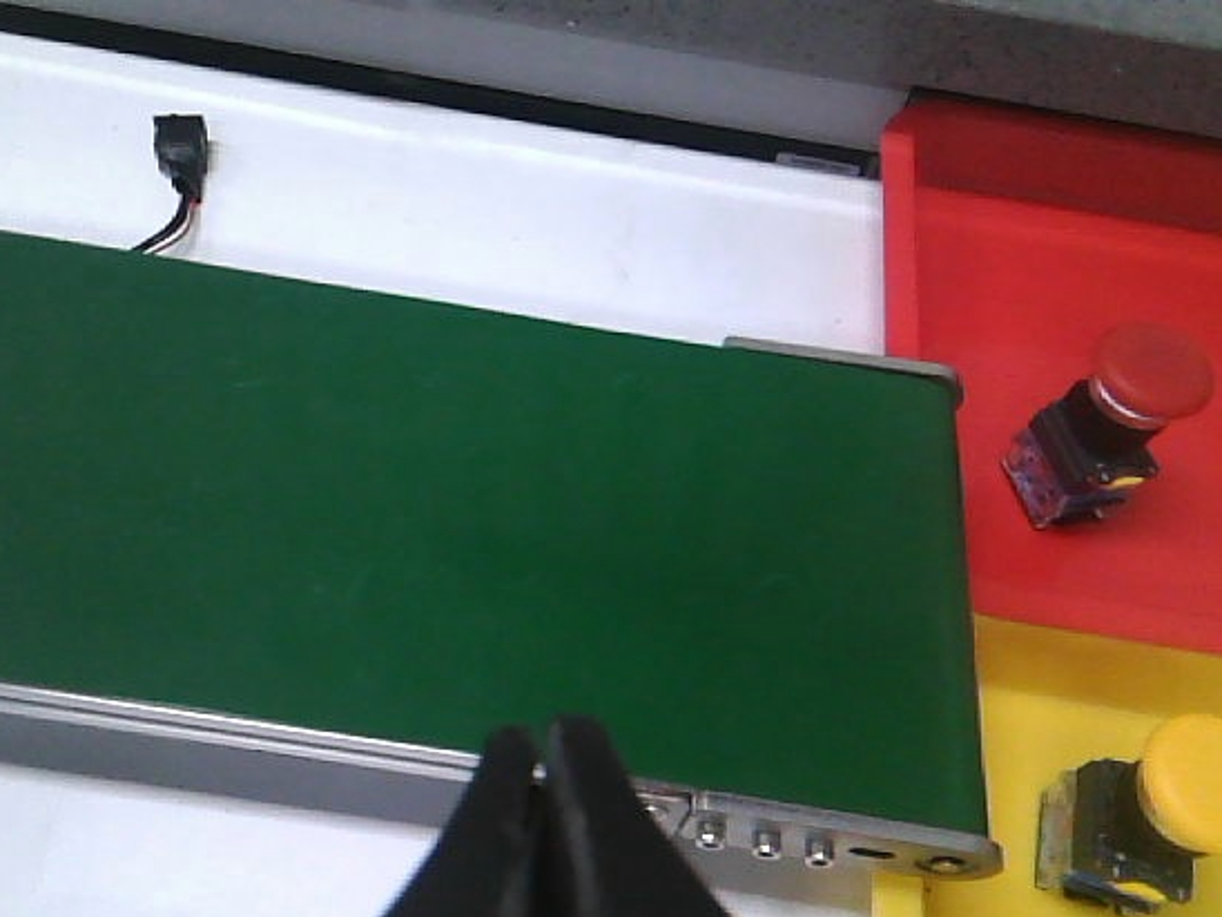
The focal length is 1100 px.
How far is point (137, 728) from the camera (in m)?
0.286
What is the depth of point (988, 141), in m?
0.478
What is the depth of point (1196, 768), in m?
0.286
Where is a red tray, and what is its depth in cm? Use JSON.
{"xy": [1040, 233], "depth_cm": 49.5}
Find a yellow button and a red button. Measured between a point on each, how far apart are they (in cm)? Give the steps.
Yellow button: pixel (1198, 759), depth ≈ 28.7 cm
Red button: pixel (1153, 369), depth ≈ 35.7 cm
Difference across the image ≈ 11.3 cm
Depth difference = 35.7 - 28.7 = 7.0 cm
Straight-line distance = √(difference across the image² + depth difference²) = √(11.3² + 7.0²) = 13.3 cm
